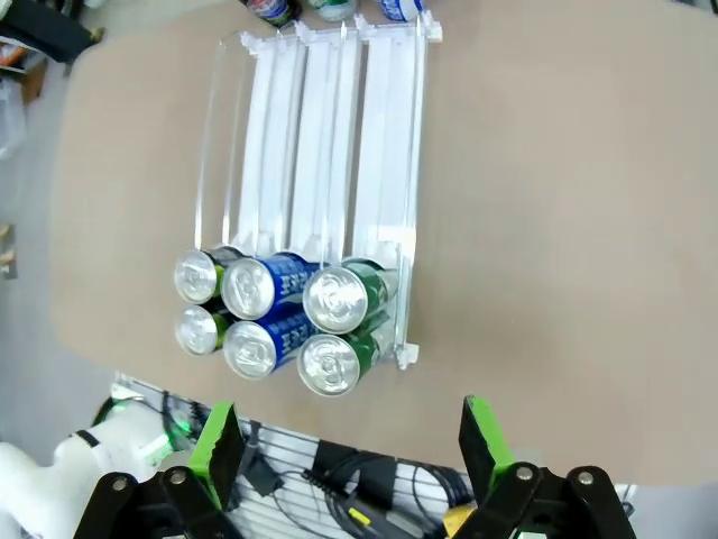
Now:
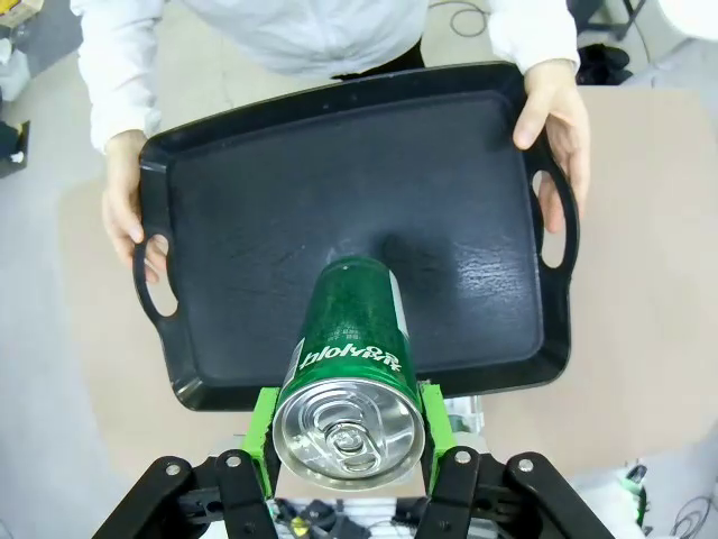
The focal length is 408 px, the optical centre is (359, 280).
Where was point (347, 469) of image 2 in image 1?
moved
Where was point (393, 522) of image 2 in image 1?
[307, 478]
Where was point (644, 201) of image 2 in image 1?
[685, 123]
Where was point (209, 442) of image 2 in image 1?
[126, 311]
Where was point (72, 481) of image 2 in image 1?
[60, 377]
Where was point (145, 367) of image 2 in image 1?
[94, 219]
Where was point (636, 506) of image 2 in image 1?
out of view
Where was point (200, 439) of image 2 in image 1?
[120, 306]
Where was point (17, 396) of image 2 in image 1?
[31, 284]
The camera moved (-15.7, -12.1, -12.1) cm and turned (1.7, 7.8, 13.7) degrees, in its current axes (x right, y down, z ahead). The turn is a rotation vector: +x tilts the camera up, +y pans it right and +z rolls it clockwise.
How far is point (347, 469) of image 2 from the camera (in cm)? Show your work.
In image 1: it moved, so can't triangulate
Estimated depth ≈ 11.9 cm
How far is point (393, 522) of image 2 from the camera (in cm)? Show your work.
In image 1: (307, 478)
Lens distortion: too large to triangulate
Estimated depth ≈ 73.3 cm
